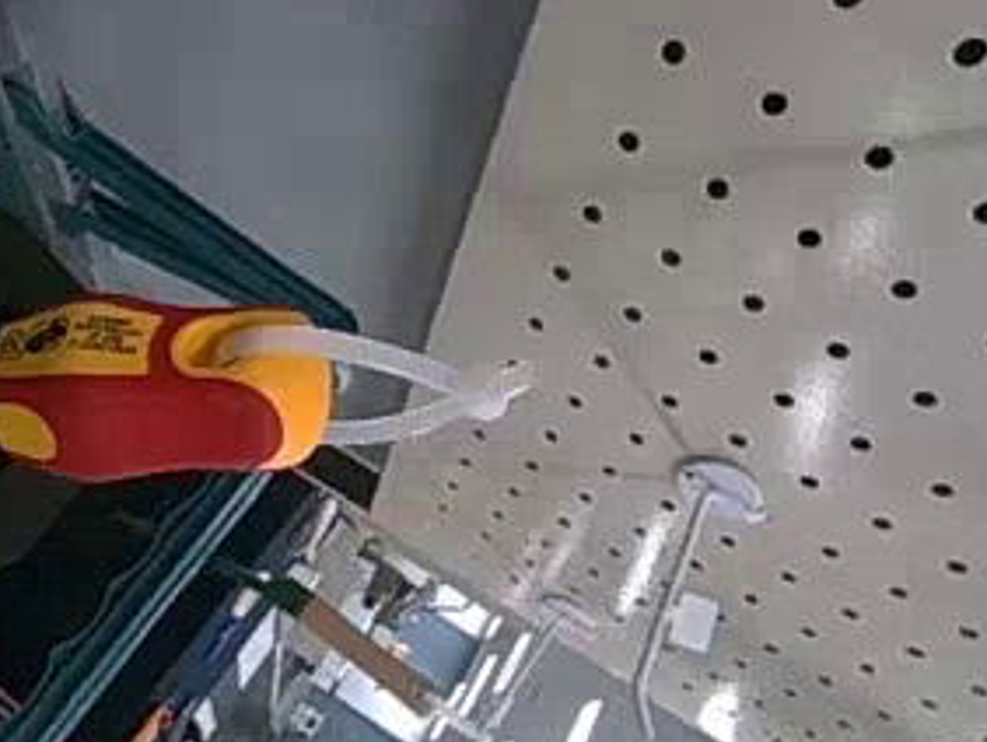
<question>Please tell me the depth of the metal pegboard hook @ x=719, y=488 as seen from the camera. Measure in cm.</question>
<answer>29.9 centimetres</answer>
